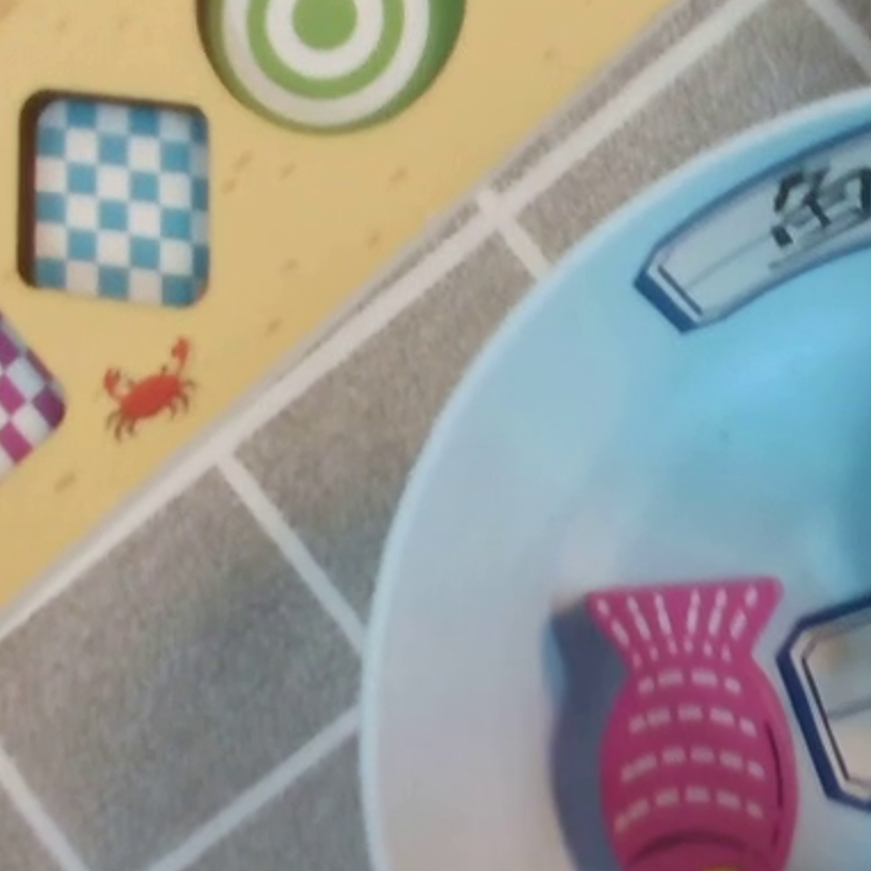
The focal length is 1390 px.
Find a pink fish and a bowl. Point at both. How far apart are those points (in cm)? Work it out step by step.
Pink fish: at (698, 794), depth: about 16.1 cm
Bowl: at (718, 401), depth: about 17.4 cm
Gap in the image plane: about 4.7 cm
Depth gap = 17.4 - 16.1 = 1.3 cm
Total distance = sqrt(gap in the image plane^2 + depth gap^2) = sqrt(4.7^2 + 1.3^2) = 4.9 cm
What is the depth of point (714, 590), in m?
0.161
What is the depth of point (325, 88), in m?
0.185
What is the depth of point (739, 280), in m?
0.154
